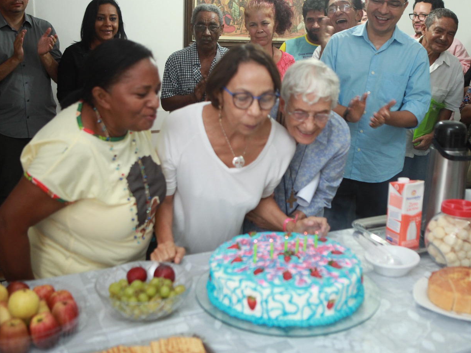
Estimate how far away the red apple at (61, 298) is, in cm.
119.9
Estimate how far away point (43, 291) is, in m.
1.222
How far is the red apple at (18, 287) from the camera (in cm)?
120.7
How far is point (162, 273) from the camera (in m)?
1.383
